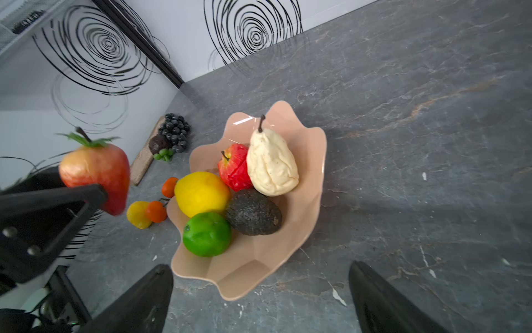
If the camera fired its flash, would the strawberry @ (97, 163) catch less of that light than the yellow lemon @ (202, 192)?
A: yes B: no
B
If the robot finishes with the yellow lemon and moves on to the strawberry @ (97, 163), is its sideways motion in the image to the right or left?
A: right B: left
B
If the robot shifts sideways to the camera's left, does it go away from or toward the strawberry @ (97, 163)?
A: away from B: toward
B
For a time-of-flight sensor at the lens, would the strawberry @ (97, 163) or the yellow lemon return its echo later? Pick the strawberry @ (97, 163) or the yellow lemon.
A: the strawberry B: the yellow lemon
B
